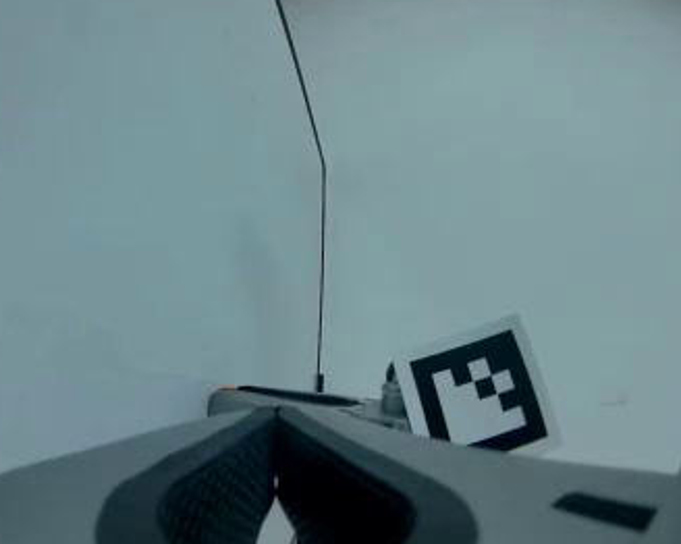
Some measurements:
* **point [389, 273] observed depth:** 84.3 cm
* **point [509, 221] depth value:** 84.6 cm
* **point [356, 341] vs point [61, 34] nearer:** point [61, 34]
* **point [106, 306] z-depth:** 9.9 cm
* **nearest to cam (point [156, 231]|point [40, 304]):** point [40, 304]
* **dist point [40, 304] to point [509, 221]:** 97.0 cm
